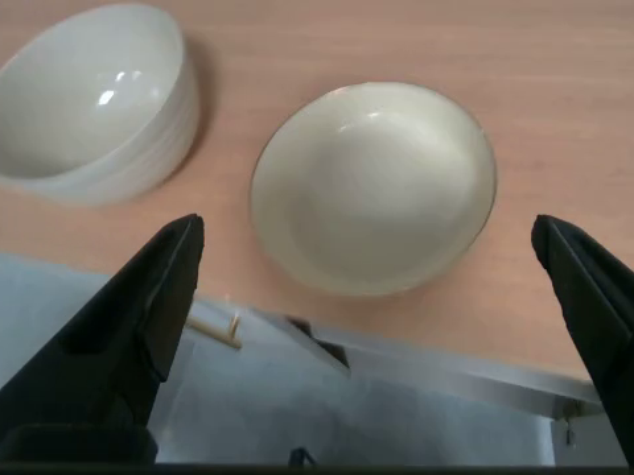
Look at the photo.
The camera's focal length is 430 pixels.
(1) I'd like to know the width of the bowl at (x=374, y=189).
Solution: About 155mm across.
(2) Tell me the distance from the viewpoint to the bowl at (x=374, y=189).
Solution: Roughly 293mm.
